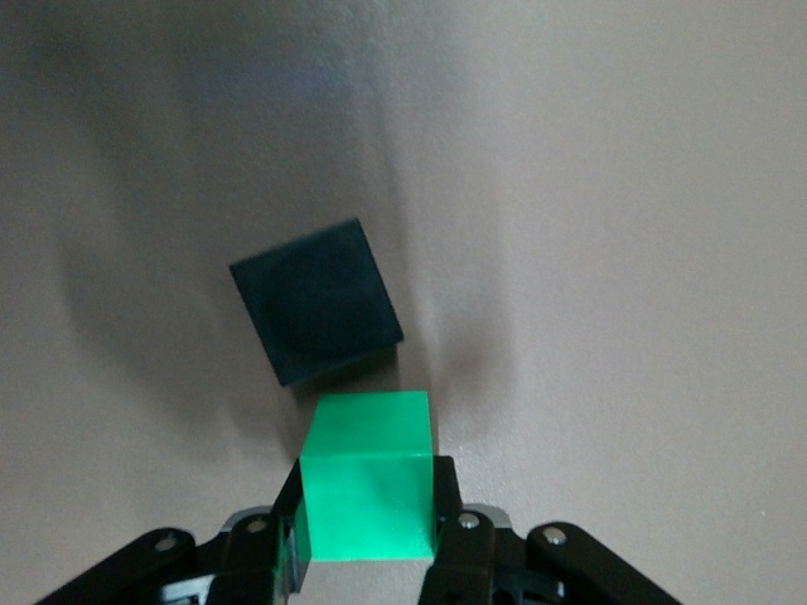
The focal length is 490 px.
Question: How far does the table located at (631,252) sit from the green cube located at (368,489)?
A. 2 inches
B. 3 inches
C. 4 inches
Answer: C

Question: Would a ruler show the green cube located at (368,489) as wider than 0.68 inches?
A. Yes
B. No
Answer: A

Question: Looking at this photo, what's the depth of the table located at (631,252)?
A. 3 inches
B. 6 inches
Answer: B

